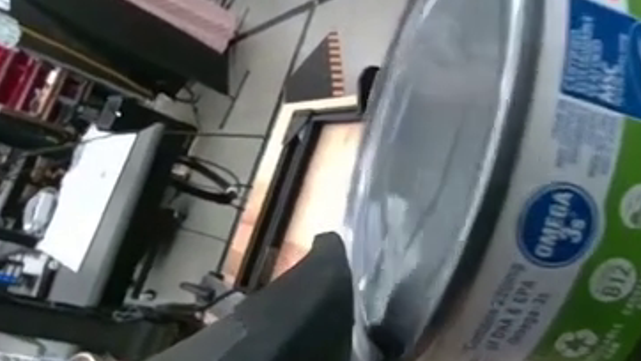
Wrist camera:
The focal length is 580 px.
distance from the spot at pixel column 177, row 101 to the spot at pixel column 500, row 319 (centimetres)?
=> 450.8 centimetres
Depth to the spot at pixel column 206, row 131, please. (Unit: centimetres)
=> 421.2 centimetres or so.
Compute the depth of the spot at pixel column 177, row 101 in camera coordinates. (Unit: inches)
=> That's 173.9 inches.
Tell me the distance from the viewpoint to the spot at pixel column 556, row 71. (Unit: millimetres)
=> The spot at pixel column 556, row 71 sits about 64 millimetres away.
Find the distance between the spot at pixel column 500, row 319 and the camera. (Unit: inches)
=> It's roughly 2.8 inches from the lens.
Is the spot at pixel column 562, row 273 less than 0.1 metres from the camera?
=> yep
